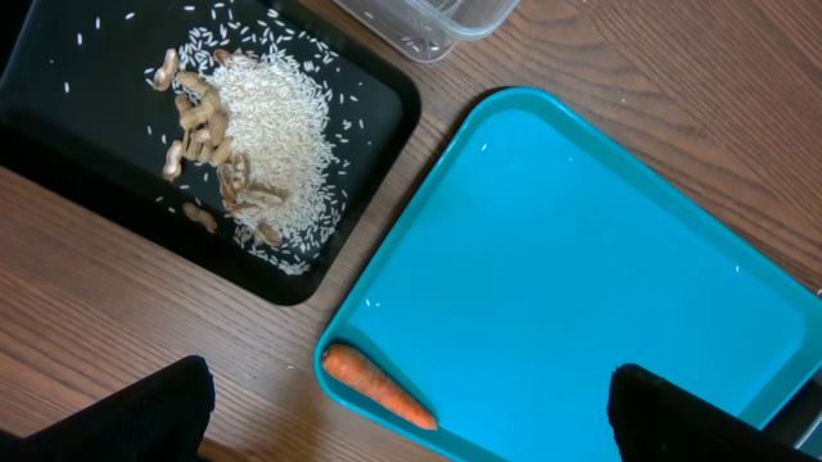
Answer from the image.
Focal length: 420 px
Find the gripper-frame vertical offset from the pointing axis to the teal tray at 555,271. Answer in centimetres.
down: 11.4 centimetres
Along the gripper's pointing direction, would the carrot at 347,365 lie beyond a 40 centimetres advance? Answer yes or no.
no
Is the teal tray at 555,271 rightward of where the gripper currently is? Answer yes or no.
yes
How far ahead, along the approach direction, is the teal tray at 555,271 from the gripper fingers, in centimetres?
approx. 23.4 centimetres
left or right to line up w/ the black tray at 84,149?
left
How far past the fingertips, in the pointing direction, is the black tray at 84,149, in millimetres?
approx. 225 millimetres
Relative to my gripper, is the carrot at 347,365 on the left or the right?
left
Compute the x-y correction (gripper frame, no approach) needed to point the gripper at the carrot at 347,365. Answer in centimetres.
left: 5.2 centimetres, then down: 17.3 centimetres
